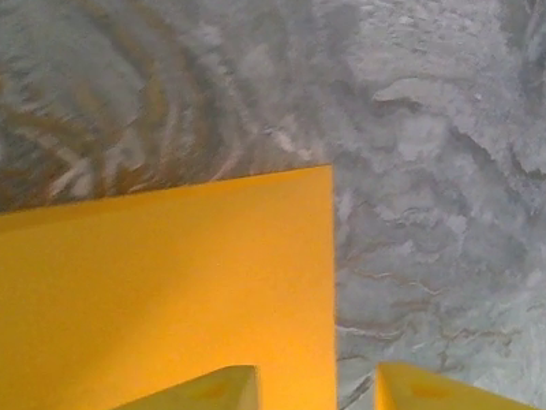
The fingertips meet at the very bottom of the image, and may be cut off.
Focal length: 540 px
Input: how much do we shift the wrist sideways to center the fingers on the paper at 135,299
In m, please. Digits only. Positive means right.
Output: -0.040
Input: Tell me how much farther the gripper must advance to line up with the paper at 135,299. In m, please. Digits only.
Output: 0.028
